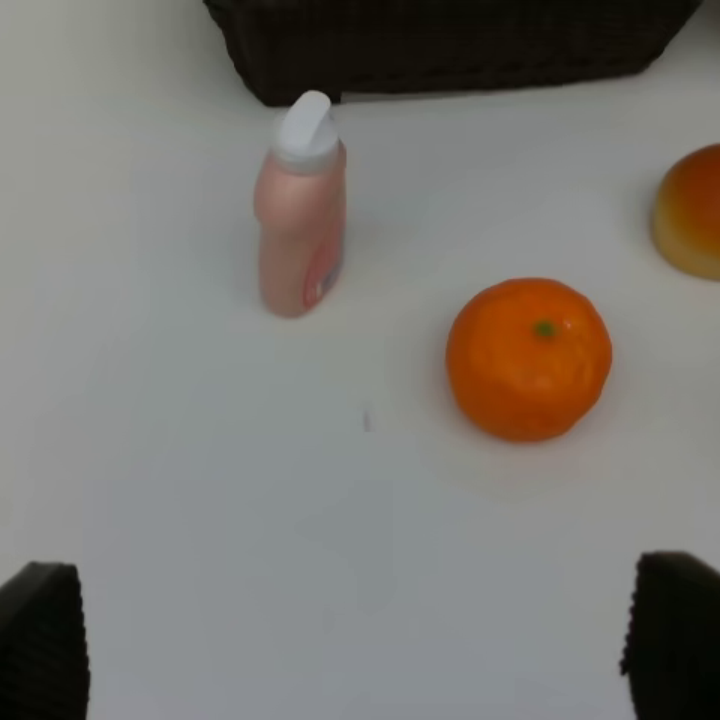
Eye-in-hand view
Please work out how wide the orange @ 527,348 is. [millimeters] ~70 mm
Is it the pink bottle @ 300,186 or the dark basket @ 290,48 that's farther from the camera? The dark basket
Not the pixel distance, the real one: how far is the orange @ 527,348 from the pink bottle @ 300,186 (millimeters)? ~117 mm
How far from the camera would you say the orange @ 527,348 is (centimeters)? ~38.6 cm
